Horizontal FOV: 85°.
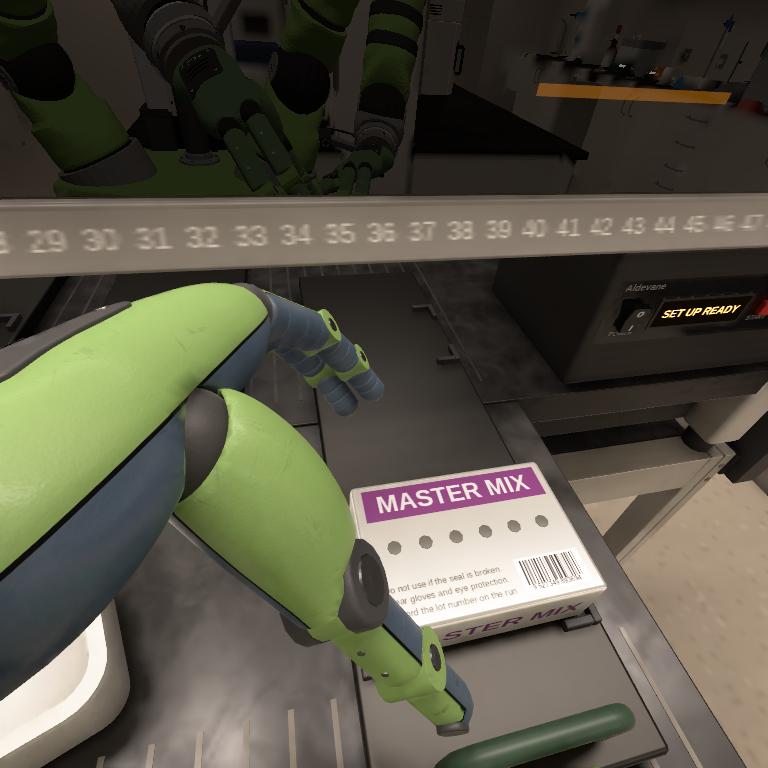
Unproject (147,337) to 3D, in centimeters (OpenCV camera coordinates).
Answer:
(-4.3, -0.8, 7.6)

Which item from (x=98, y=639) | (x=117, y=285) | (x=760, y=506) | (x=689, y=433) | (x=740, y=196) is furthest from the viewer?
(x=760, y=506)

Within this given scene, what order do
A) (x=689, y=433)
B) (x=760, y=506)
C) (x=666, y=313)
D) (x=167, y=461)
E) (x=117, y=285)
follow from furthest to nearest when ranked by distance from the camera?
(x=760, y=506), (x=689, y=433), (x=117, y=285), (x=666, y=313), (x=167, y=461)

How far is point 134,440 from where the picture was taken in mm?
61

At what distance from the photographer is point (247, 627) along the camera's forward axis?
0.250 metres

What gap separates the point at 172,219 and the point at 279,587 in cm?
21.1

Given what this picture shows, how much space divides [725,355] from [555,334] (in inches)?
7.72

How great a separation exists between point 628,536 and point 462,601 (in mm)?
710

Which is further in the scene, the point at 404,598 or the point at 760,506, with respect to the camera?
the point at 760,506

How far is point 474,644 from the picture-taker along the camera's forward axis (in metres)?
0.235

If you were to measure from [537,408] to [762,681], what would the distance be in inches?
53.16

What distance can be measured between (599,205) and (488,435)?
0.605 ft

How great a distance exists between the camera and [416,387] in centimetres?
38.7

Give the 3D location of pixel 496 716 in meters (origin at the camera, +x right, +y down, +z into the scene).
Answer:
(0.057, 0.167, 0.212)

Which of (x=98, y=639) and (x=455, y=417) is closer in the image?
(x=98, y=639)

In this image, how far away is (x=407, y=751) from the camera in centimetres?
20.0

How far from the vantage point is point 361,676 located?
8.68 inches

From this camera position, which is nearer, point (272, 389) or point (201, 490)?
point (201, 490)

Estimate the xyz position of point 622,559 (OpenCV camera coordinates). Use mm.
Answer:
(467, 344, 824)

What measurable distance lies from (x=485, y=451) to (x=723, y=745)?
204mm

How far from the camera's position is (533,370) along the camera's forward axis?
445 mm

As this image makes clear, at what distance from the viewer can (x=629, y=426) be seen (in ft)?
2.073

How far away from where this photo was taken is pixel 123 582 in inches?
2.39
